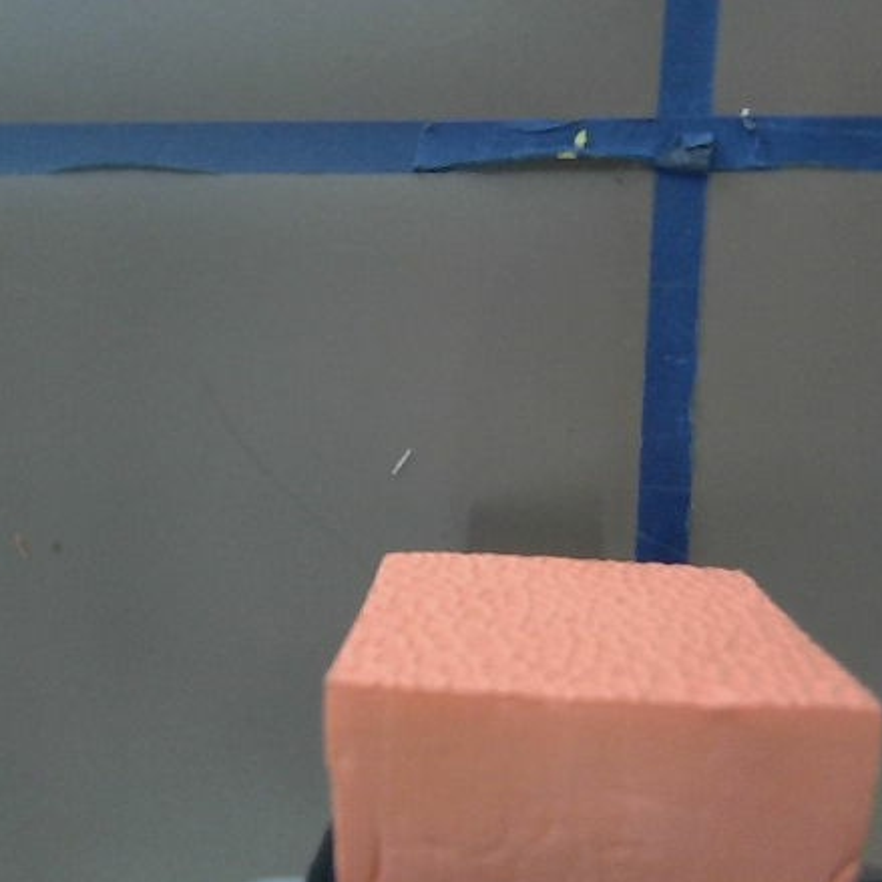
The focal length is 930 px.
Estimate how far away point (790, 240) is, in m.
0.173
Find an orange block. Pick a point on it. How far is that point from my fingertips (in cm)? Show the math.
Where the fingertips would meet: at (555, 819), depth ≈ 16.0 cm
Orange block: at (595, 760), depth ≈ 9.8 cm
Forward = object depth - fingertip depth = 9.8 - 16.0 = -6.2 cm
Right of the fingertips ≈ -0.1 cm
Down from the fingertips ≈ -2.9 cm
Distance = sqrt(forward^2 + right^2 + down^2) = sqrt((-6.2)^2 + (-0.1)^2 + (-2.9)^2) = 6.8 cm
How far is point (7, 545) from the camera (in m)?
0.192
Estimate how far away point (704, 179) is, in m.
0.173
